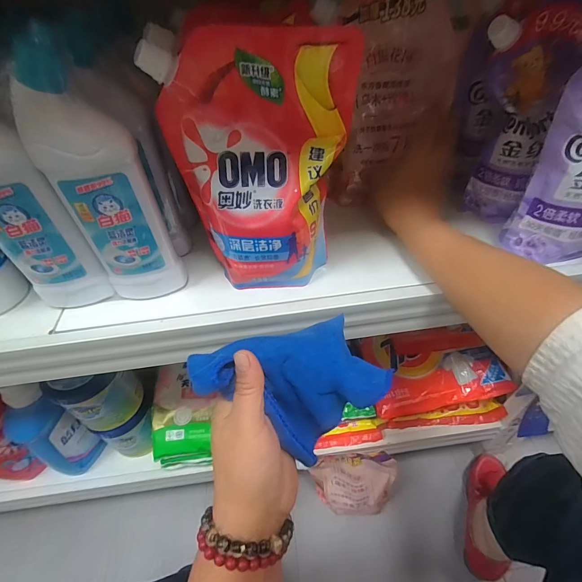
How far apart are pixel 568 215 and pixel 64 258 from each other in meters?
0.513

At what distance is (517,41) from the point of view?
33.7cm

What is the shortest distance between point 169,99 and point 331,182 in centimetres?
26.3

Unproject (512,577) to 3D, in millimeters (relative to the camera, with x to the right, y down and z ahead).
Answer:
(414, 535, 635)

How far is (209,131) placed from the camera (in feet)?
0.994

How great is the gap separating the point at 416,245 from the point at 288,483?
0.267 meters

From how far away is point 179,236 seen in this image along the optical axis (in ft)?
1.396

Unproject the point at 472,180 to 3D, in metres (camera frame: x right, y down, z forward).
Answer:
(0.235, -0.143, 0.440)

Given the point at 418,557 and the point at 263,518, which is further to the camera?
the point at 418,557

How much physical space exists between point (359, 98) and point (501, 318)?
0.313 m

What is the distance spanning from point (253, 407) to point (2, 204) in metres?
0.278

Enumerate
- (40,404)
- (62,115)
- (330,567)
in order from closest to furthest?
(62,115), (40,404), (330,567)

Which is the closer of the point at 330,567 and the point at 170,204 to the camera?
the point at 170,204

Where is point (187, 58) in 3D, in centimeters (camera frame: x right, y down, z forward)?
(-7.9, -17.6, 25.7)

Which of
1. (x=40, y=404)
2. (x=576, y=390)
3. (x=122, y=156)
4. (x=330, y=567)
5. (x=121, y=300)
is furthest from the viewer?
(x=330, y=567)

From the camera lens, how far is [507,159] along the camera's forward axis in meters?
0.389

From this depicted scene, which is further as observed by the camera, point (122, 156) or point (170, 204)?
point (170, 204)

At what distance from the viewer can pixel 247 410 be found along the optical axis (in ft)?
0.813

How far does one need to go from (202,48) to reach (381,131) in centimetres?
26.5

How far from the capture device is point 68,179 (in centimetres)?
28.6

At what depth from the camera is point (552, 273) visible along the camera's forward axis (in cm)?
28.3

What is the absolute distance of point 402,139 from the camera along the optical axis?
1.474ft

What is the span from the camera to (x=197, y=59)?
0.259 metres
